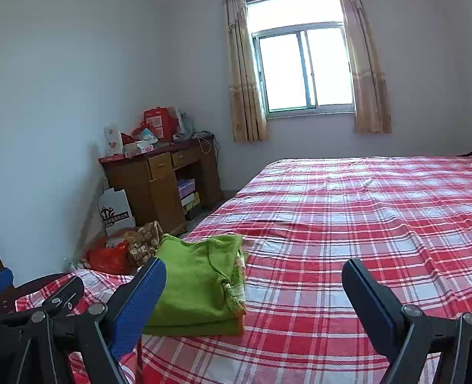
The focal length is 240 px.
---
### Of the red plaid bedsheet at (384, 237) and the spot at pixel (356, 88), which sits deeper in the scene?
The spot at pixel (356, 88).

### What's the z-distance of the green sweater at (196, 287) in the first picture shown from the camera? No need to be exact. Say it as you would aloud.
Thirty-nine centimetres.

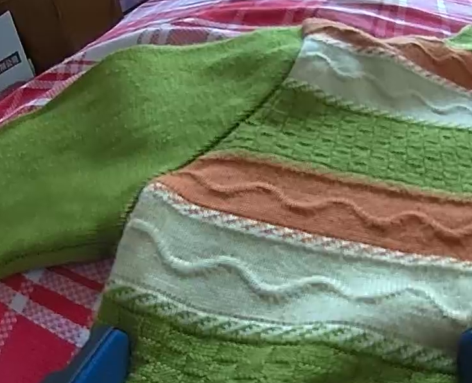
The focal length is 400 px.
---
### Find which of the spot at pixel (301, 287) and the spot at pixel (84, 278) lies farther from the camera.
The spot at pixel (84, 278).

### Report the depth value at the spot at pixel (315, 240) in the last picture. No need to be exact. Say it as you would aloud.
Thirteen centimetres.

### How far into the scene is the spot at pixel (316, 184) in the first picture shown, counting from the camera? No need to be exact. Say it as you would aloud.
One hundred one centimetres.

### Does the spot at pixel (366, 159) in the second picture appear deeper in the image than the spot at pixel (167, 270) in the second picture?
Yes.

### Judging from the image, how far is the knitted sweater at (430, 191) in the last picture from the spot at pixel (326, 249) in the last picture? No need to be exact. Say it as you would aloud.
Five centimetres.

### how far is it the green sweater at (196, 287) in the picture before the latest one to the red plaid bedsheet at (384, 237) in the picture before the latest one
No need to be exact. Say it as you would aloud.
Forty-six centimetres.

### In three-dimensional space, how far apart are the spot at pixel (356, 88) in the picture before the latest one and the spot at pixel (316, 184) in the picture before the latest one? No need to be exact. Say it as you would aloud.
One hundred fifty-four centimetres.

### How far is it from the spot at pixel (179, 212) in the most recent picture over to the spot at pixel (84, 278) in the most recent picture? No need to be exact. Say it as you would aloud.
Five centimetres.

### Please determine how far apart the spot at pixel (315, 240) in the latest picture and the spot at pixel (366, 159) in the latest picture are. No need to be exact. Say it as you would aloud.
Five centimetres.

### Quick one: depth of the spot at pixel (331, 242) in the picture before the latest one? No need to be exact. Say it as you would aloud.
Fifty-three centimetres.

